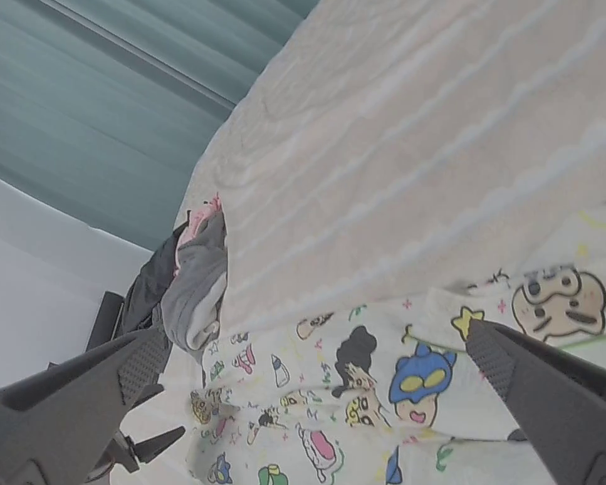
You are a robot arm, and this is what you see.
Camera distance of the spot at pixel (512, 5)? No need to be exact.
24 cm.
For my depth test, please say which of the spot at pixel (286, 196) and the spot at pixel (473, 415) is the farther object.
The spot at pixel (286, 196).
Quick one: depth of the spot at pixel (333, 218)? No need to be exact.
39 cm.
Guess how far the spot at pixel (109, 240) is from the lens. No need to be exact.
245 cm.
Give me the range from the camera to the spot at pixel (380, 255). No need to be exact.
31 cm.
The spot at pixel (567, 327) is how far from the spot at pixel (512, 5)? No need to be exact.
31 cm.
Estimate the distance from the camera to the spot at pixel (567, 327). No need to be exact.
14 cm.
